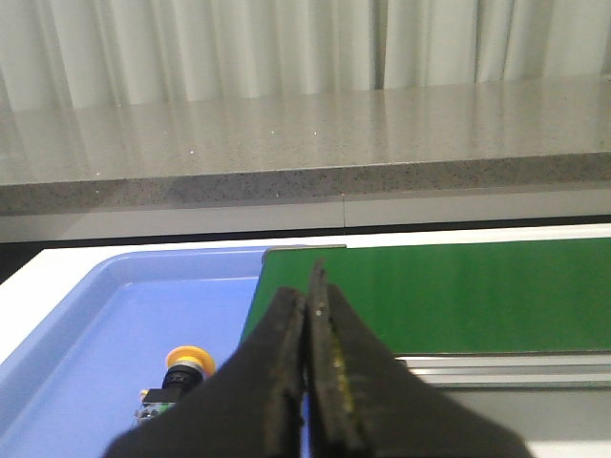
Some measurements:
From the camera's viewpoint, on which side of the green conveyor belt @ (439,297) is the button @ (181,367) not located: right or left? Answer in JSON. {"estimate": "right"}
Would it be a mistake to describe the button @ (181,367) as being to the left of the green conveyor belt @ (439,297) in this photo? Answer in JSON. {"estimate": "no"}
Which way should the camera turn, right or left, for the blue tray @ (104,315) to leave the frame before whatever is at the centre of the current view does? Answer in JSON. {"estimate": "right"}
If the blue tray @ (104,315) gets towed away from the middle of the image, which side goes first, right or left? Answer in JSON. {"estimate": "left"}
